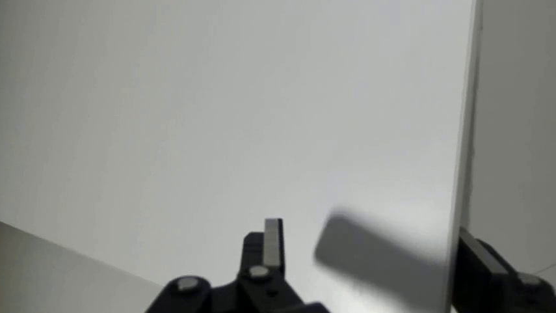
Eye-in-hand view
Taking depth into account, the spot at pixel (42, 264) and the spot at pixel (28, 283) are 0.060 metres apart.
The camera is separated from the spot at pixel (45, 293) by 0.557 metres.
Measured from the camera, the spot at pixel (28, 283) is 0.593 metres away.
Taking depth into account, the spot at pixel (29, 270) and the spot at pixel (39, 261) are 0.043 metres apart.
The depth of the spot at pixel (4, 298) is 0.652 metres.
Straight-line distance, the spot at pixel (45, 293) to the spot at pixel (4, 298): 0.156 metres.
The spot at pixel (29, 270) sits 0.595 metres from the camera.
